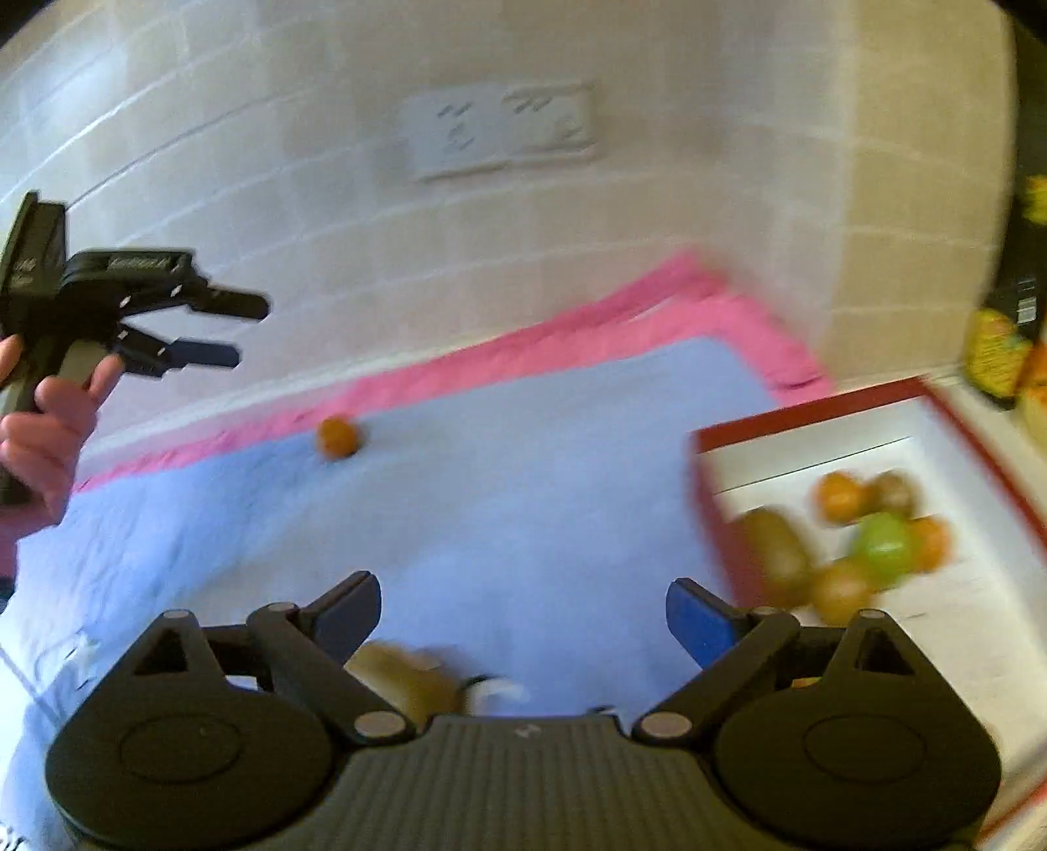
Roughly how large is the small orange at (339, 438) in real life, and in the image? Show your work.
Actual size ≈ 3.7 cm
Edge pixels: (339, 417), (339, 459)
Size in the image = 459 − 417 = 42 px
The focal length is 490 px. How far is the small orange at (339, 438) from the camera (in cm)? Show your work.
Distance = focal length × actual size ÷ size in the image = 490 × 3.7 ÷ 42 = 43.2 cm
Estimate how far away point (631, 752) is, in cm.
5.1
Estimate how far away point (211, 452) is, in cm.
45.3
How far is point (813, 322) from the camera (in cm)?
36.6
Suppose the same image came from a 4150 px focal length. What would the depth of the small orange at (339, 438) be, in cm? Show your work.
Distance = focal length × actual size ÷ size in the image = 4150 × 3.7 ÷ 42 = 365.6 cm
